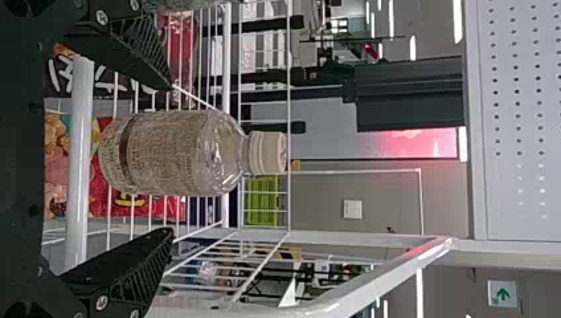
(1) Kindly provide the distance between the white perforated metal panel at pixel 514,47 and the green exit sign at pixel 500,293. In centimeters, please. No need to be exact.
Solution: 300
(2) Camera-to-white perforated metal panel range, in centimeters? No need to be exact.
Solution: 37
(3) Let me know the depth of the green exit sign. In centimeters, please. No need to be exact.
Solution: 252
